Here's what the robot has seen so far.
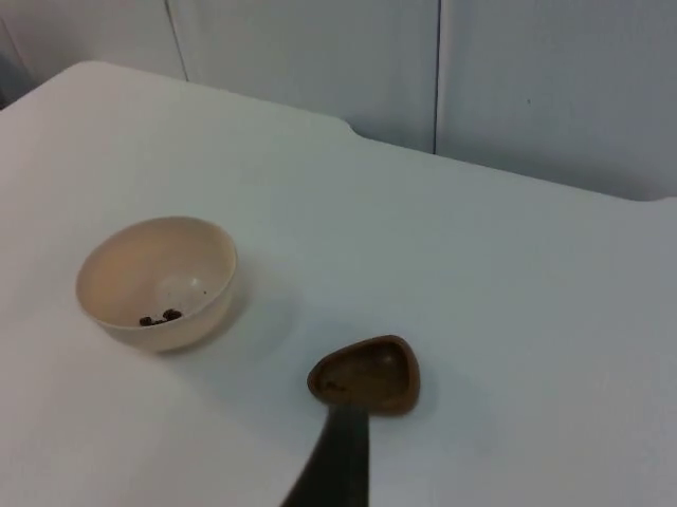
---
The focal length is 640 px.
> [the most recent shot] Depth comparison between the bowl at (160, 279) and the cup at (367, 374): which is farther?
The bowl
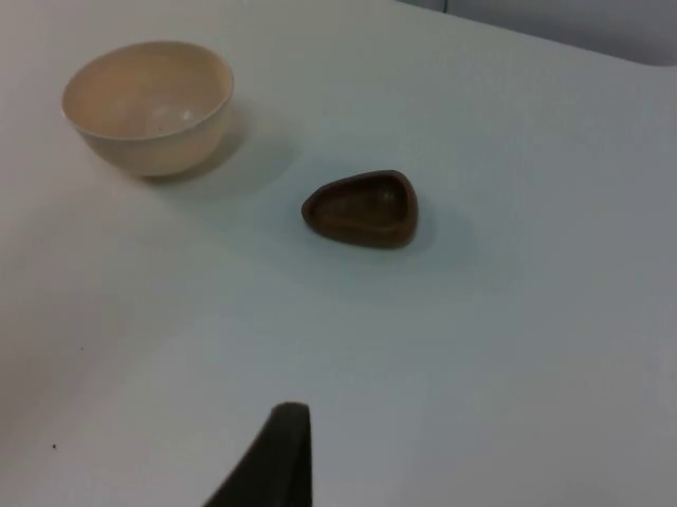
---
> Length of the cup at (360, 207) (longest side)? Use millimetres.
Roughly 95 mm
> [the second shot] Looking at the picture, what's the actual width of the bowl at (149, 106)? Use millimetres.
Roughly 137 mm
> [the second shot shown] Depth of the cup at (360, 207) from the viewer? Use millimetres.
Roughly 535 mm
